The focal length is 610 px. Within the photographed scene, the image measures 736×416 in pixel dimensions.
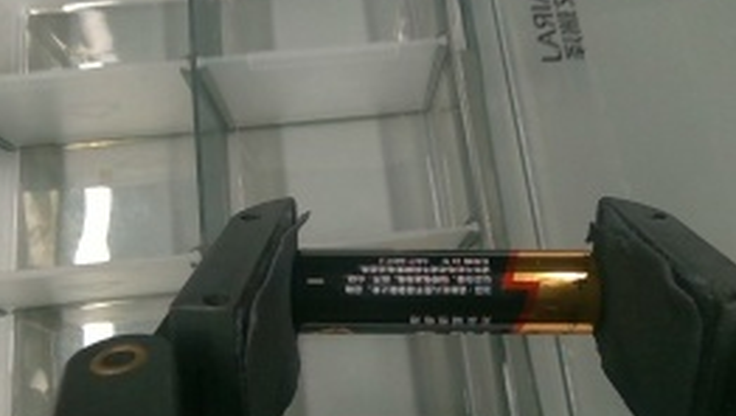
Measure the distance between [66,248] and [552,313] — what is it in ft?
0.486

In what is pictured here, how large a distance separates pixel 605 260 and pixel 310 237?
0.110m

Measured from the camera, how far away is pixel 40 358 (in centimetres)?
17.2

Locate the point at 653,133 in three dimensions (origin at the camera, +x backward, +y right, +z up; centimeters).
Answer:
(-19.2, 9.2, 2.4)

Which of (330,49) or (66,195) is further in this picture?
(66,195)

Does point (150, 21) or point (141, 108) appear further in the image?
point (150, 21)

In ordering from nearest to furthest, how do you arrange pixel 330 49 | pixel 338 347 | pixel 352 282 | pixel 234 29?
pixel 352 282 → pixel 330 49 → pixel 338 347 → pixel 234 29

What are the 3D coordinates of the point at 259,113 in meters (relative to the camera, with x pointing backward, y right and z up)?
(-0.181, -0.032, 0.028)

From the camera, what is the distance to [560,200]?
0.184 meters

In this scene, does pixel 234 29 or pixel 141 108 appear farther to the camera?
pixel 234 29

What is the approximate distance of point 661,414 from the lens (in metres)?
0.072

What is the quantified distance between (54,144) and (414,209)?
0.110 m

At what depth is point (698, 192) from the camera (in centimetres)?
18.8

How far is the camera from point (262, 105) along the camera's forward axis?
0.576 ft

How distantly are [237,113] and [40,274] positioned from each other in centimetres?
6.9

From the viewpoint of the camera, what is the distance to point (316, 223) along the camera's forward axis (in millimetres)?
183

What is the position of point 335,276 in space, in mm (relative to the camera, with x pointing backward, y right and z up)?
(-86, -4, -10)

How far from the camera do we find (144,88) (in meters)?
0.159

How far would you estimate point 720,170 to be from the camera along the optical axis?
190 mm

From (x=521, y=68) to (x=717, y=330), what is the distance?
134 mm

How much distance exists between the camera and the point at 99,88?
0.513ft

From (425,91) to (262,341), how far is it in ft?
0.389

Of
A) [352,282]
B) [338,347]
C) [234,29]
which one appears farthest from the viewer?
[234,29]
